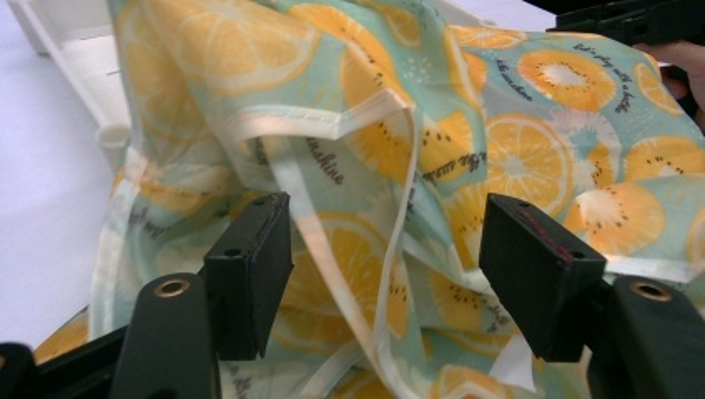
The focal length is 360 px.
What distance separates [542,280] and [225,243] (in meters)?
0.065

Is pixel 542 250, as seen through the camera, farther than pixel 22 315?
No

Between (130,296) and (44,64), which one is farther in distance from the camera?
(44,64)

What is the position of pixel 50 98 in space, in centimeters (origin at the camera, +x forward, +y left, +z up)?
(22.8, 19.3, 6.4)

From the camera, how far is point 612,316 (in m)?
0.062

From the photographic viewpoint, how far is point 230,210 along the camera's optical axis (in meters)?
0.131

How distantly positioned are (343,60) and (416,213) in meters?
0.052

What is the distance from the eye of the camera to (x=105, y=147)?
0.159 m

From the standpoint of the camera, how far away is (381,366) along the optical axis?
10.7 centimetres

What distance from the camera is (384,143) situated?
0.107m

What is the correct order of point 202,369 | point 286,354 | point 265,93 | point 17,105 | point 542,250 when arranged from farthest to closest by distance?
point 17,105 > point 286,354 > point 265,93 > point 542,250 > point 202,369

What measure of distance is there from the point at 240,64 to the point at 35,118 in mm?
195

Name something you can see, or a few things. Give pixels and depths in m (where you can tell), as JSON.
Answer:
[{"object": "pale hem strip", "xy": [333, 125], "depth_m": 0.105}, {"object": "tray wall", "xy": [78, 67]}, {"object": "bag", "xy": [514, 157]}]

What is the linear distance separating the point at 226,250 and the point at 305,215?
2.5 centimetres

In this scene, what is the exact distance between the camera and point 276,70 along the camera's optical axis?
104 millimetres

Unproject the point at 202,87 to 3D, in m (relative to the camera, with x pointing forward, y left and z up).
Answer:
(0.106, 0.044, 0.033)

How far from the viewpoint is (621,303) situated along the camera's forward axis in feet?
0.199

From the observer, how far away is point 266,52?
4.10 inches
